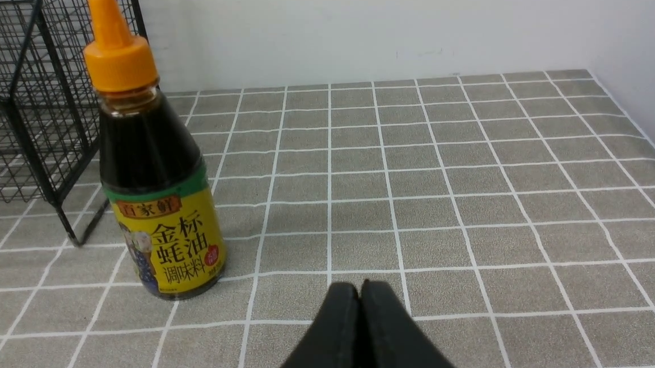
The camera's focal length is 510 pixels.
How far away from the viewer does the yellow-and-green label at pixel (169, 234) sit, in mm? It's 295mm away.
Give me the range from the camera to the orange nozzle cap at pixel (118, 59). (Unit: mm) Approximately 249mm.
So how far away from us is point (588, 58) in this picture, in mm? Looks like 563mm.
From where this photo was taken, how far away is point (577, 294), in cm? Close to 31cm.
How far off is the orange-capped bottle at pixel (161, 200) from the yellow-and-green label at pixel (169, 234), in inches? 1in
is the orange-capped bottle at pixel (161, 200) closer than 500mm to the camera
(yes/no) Yes.
